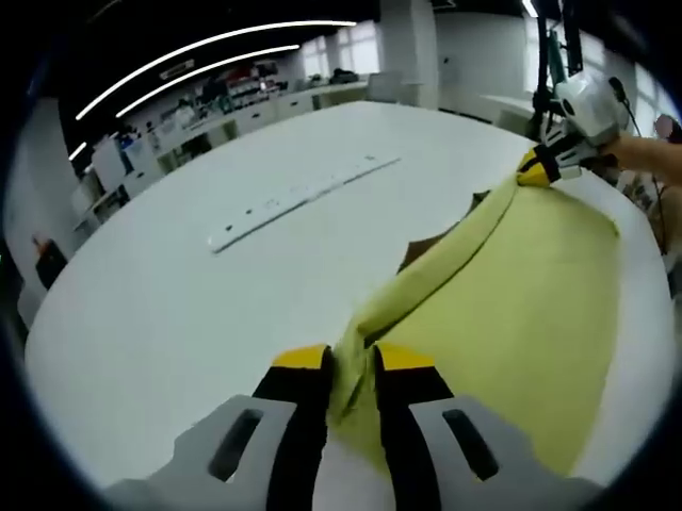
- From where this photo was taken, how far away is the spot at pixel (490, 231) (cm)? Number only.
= 18.4
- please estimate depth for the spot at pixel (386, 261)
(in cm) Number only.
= 17.9
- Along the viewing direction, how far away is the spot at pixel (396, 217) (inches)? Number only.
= 8.6
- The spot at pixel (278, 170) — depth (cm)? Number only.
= 34.3
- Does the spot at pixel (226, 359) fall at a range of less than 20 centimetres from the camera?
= yes
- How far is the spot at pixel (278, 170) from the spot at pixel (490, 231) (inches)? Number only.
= 12.5
